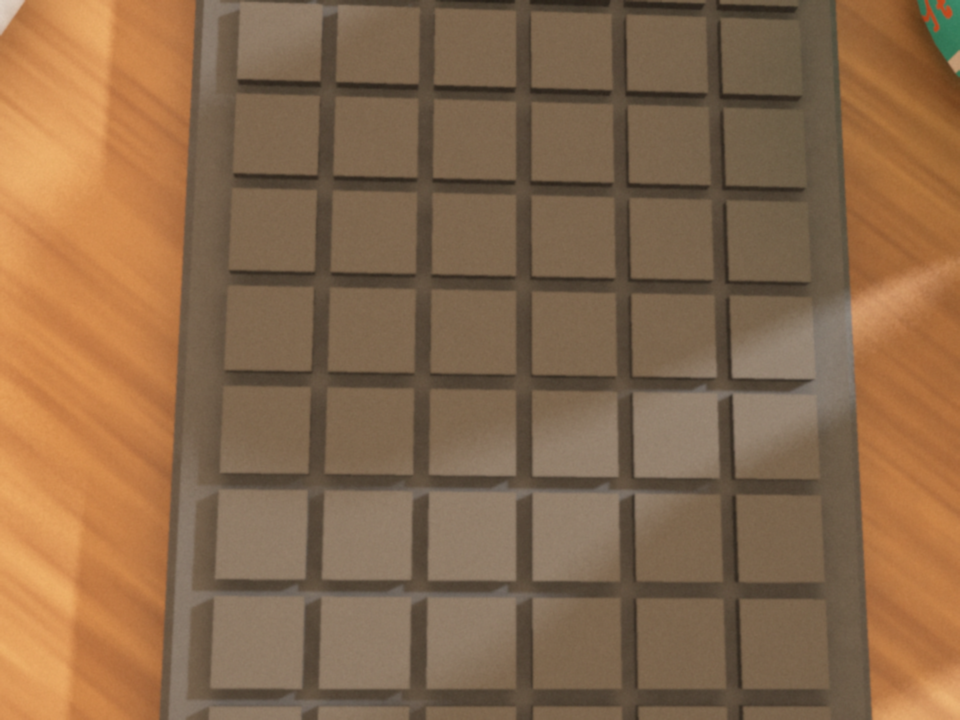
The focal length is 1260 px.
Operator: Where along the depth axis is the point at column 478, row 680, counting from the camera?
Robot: 22.4 centimeters
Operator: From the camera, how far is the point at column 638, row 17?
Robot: 25.0 centimeters
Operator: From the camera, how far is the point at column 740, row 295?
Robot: 24.3 centimeters
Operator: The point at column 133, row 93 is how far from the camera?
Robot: 25.8 centimeters
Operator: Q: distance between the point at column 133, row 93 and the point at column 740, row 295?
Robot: 13.0 centimeters
